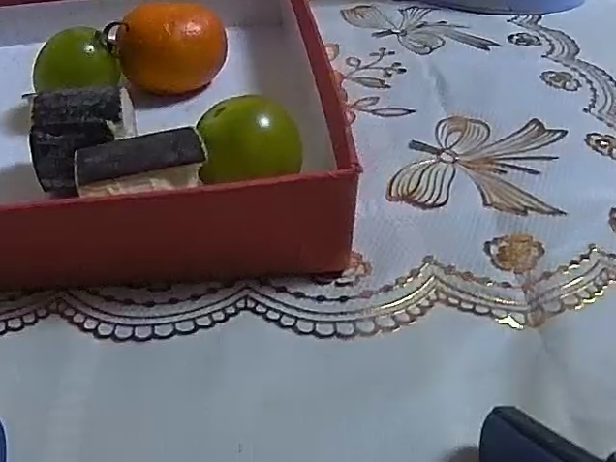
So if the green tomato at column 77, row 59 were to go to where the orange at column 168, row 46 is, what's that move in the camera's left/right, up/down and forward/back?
3.3 centimetres right, then 0.7 centimetres up, then 0.9 centimetres forward
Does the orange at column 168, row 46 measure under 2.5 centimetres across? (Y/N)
N
